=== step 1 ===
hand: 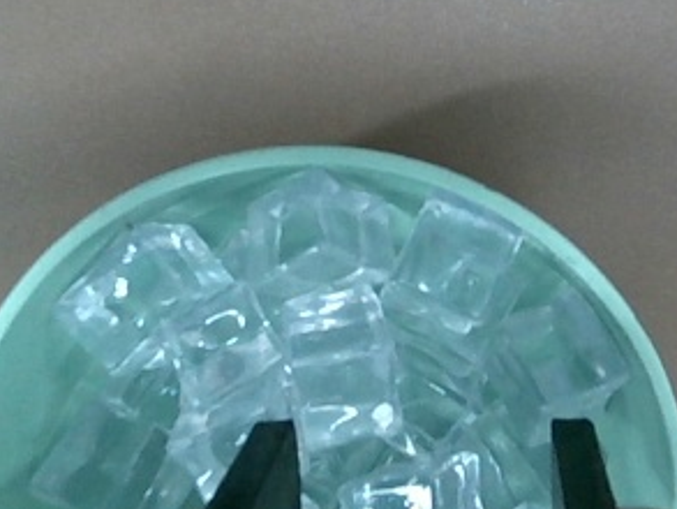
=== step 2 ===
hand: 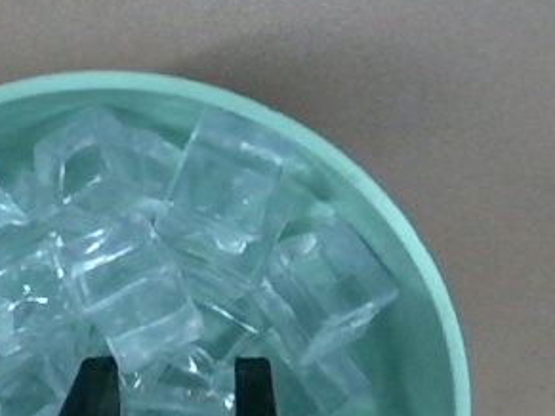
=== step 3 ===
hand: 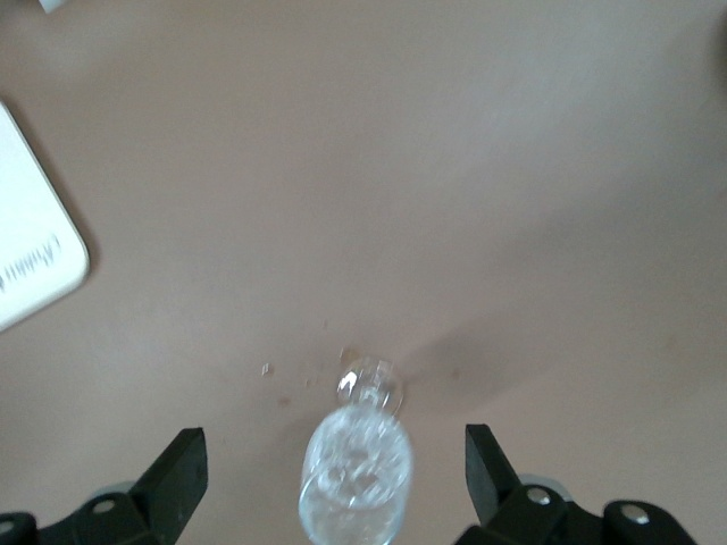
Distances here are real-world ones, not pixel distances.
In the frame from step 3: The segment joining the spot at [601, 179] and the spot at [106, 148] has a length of 49.4 cm.
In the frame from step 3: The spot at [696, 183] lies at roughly 40.9 cm from the camera.
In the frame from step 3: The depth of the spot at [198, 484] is 14.0 cm.
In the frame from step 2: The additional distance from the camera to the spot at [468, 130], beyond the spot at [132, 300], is 2.6 cm.
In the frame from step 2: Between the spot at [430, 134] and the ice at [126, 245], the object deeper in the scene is the spot at [430, 134].
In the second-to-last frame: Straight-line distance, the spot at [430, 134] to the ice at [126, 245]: 8.0 cm.
